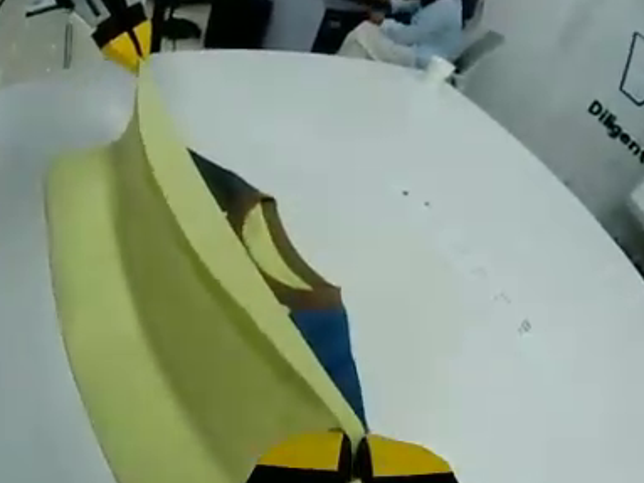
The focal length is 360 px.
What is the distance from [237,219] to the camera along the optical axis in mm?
329

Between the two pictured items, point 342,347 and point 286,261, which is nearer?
point 342,347

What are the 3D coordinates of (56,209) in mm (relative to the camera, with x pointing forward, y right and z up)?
(269, -254, 36)

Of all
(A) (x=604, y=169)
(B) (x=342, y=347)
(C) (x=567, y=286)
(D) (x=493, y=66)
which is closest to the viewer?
(B) (x=342, y=347)

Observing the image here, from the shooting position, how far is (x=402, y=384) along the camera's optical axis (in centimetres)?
26.8

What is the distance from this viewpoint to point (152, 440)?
0.18 m

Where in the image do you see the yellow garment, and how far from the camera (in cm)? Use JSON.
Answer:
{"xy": [152, 337], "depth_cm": 21.7}

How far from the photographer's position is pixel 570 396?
0.31 m

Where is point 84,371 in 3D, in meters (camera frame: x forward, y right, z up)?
(0.195, -0.167, -0.085)

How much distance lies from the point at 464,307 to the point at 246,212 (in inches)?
9.54

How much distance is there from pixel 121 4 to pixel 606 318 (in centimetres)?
75.7

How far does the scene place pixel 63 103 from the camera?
38.3 cm

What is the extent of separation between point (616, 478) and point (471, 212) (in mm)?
420

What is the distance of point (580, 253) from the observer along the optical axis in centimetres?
53.7

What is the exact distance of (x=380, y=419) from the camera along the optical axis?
241 mm

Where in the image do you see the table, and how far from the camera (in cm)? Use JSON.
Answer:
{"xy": [496, 354], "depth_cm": 31.8}

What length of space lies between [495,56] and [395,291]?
2472 mm

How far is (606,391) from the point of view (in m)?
0.33

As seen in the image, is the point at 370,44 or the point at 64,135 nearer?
the point at 64,135
